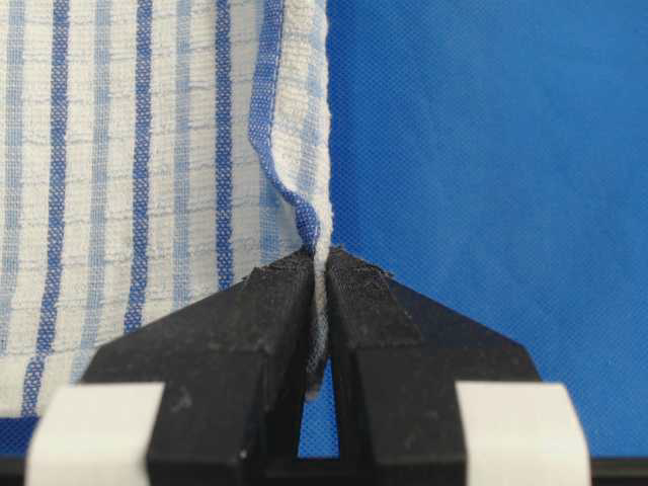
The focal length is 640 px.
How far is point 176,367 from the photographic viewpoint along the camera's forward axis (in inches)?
3.39

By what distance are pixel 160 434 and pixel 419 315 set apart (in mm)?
49

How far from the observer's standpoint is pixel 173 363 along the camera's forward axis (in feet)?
0.286

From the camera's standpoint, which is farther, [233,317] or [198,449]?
[233,317]

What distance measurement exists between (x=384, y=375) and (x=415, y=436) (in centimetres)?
1.2

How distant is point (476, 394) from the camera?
7.5 centimetres

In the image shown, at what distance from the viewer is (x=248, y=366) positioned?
0.277ft

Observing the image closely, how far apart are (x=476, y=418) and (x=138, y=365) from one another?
0.146 ft

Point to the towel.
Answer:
(153, 152)

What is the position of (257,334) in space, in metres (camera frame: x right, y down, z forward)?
(-0.008, 0.014, 0.093)

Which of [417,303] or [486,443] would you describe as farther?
[417,303]

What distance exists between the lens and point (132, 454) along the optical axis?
69mm

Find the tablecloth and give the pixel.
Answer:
[486,152]

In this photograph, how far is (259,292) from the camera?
0.374 ft

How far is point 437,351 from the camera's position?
0.088 meters

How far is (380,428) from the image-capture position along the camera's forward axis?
0.236 ft

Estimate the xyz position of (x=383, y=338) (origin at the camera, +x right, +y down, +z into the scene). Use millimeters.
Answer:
(10, 15, 94)

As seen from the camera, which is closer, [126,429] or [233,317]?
[126,429]
